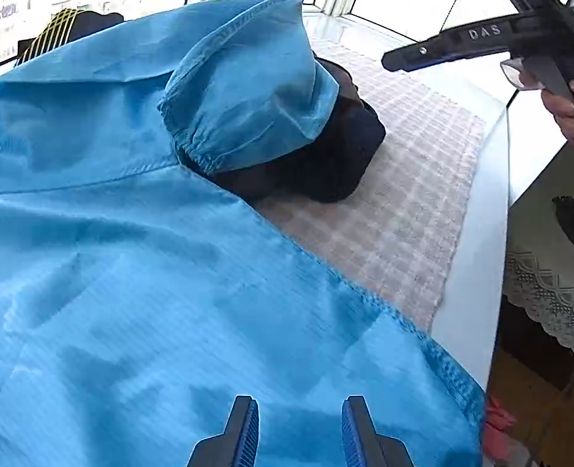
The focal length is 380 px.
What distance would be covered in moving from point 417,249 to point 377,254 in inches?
2.06

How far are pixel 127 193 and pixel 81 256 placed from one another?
6.4 centimetres

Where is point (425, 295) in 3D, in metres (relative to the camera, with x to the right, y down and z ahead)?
(0.125, 0.053, 0.323)

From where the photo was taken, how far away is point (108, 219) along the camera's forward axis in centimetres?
23.5

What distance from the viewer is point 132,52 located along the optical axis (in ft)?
1.073

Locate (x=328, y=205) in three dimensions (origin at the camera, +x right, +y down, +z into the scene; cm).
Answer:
(4.1, -2.9, 37.2)

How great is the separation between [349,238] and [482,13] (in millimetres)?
1314

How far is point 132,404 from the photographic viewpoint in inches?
6.50

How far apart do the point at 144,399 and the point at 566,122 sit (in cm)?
32.5

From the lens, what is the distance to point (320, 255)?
32.3 cm

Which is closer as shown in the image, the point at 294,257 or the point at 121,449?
the point at 121,449

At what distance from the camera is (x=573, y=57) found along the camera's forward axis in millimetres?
185

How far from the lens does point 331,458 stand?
0.175m

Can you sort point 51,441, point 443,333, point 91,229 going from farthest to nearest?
point 443,333, point 91,229, point 51,441

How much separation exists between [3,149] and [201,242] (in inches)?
7.99

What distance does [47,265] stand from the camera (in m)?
0.202

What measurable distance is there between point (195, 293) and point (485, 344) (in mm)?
262

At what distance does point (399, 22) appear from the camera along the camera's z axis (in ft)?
4.213

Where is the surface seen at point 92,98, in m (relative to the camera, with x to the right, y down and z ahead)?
(-0.178, -0.133, 0.304)

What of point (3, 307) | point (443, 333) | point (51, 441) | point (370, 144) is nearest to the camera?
point (51, 441)

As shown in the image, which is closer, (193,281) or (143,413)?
(143,413)

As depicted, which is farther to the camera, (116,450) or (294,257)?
(294,257)

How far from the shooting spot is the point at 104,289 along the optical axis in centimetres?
20.6
